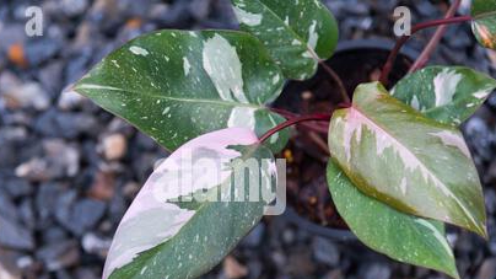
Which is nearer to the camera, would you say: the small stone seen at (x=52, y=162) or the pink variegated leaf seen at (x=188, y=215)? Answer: pink variegated leaf
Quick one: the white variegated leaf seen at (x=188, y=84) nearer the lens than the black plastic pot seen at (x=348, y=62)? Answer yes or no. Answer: yes
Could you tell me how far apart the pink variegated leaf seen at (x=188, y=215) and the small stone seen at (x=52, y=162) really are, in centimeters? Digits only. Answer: 23.3
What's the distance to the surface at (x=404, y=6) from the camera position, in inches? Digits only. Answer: 27.1
